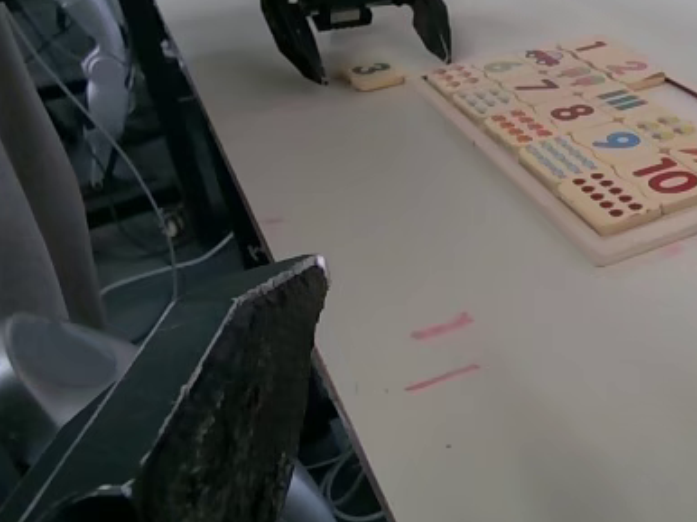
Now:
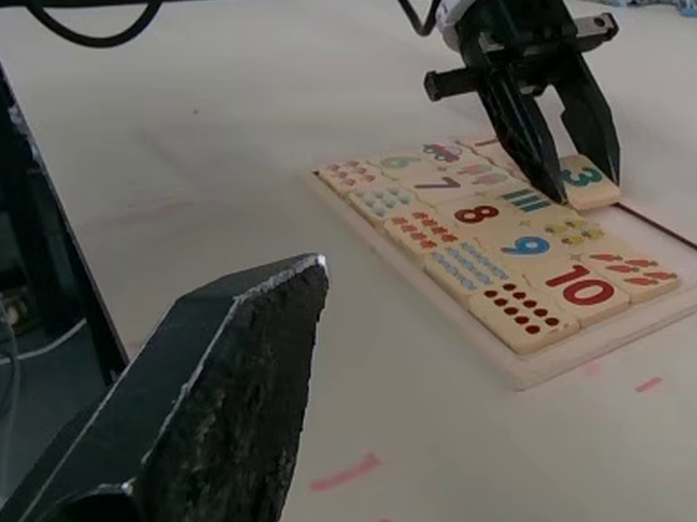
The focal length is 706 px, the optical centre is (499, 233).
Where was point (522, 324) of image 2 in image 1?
[607, 208]
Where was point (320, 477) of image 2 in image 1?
[419, 329]
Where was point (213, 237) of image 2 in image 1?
[333, 136]
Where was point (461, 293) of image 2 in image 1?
[551, 181]
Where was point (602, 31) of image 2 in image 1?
moved
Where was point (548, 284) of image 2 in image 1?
[634, 174]
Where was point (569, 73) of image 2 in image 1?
moved
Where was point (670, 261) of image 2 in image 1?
out of view
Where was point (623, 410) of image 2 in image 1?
out of view
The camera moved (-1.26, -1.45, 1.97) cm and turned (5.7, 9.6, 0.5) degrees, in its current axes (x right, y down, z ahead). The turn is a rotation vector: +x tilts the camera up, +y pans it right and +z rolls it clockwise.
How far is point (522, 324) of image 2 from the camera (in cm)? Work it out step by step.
Match in image 1: (607, 208)
Lens distortion: small
With the camera's turn undone = (607, 208) rotated by (-5.7, -9.6, -0.5) degrees = (488, 278)
Parallax in y = 278 - 324 = -46 px
Pixels from centre = 278 - 233 = 45 px
Depth = (focal length × move down - pixels from centre × move ahead) / parallax = (706 × (-1.45) - 45 × 1.97) / (-46) = (-1023.7 - 88.65) / (-46) = -1112.35 / (-46) = 24.2 cm
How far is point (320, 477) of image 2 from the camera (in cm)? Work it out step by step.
Match in image 1: (419, 329)
Lens distortion: small
With the camera's turn undone = (419, 329) rotated by (-5.7, -9.6, -0.5) degrees = (294, 408)
Parallax in y = 408 - 477 = -69 px
Pixels from centre = 408 - 233 = 175 px
Depth = (focal length × move down - pixels from centre × move ahead) / parallax = (706 × (-1.45) - 175 × 1.97) / (-69) = (-1023.7 - 344.75) / (-69) = -1368.45 / (-69) = 19.8 cm
